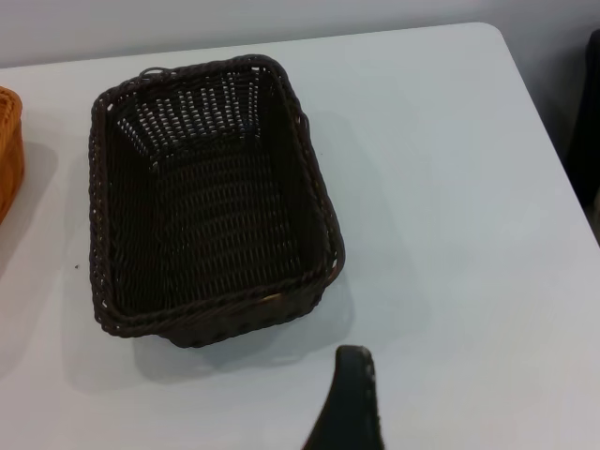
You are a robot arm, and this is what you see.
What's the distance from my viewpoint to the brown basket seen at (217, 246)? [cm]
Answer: About 59.6 cm.
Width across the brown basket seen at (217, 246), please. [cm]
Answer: About 21.2 cm.
